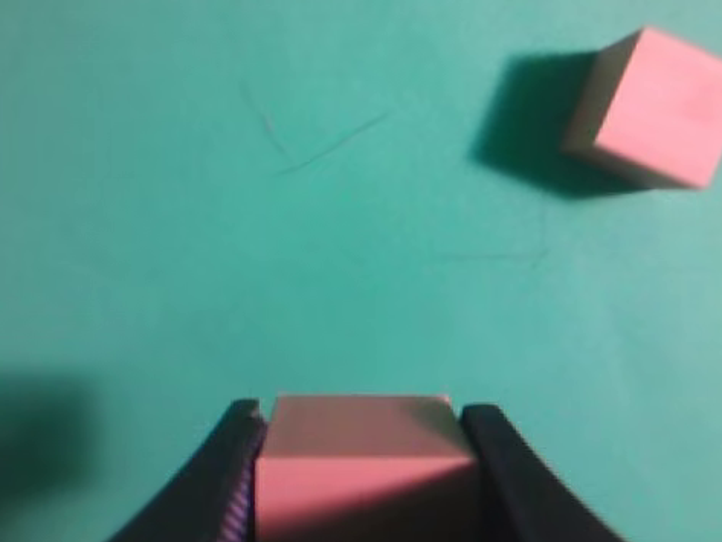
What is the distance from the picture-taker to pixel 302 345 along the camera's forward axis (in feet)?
0.700

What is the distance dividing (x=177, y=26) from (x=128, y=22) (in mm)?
13

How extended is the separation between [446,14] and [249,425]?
138 mm

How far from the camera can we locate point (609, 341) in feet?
0.707

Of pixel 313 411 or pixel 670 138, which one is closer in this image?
pixel 313 411

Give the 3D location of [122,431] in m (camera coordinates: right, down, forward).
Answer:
(-0.067, 0.045, 0.215)

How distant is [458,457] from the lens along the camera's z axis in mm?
101

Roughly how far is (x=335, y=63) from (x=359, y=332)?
75 millimetres

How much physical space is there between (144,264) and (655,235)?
0.144 metres

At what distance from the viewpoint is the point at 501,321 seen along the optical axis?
0.214 meters

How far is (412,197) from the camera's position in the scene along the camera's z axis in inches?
8.23

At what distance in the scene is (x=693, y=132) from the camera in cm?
18.1

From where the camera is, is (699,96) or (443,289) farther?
(443,289)

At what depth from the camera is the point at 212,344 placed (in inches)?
8.37

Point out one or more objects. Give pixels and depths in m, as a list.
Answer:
- cube [359,469]: 0.100 m

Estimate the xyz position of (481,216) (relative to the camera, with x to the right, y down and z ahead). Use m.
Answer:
(0.034, -0.016, 0.210)

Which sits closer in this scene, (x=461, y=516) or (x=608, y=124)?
(x=461, y=516)

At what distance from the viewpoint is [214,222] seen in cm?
20.8
